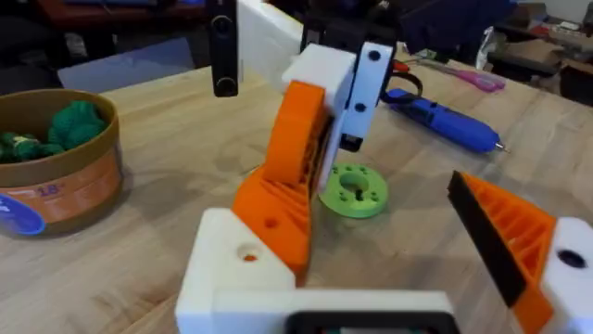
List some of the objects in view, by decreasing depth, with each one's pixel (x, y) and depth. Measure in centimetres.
pink scissors: [490, 83]; 77.7 cm
blue electric screwdriver: [474, 135]; 53.2 cm
green plastic disc: [351, 190]; 43.5 cm
green yarn: [78, 123]; 33.7 cm
brown round container: [70, 190]; 30.8 cm

